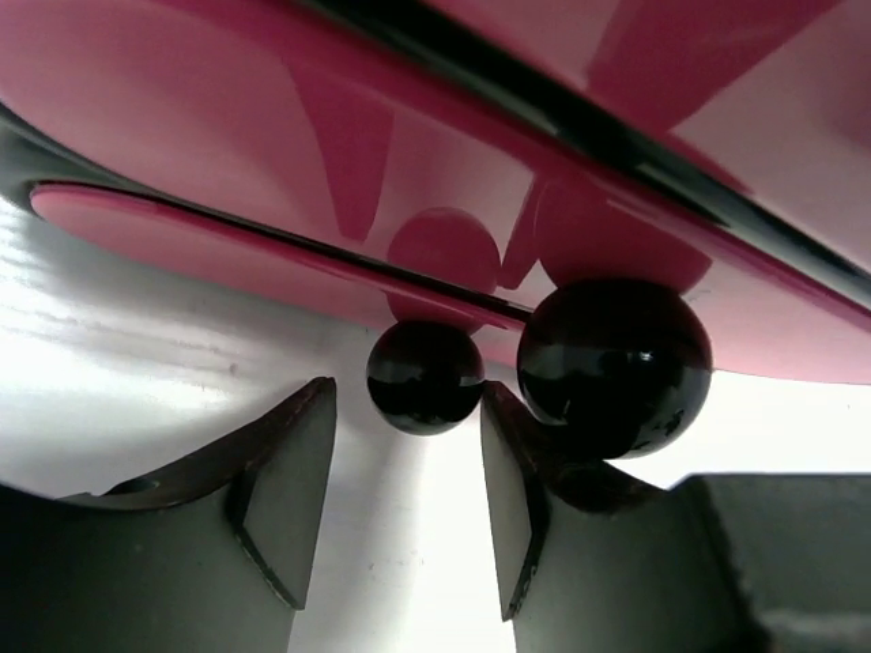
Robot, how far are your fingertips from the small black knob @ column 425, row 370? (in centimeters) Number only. 2.3
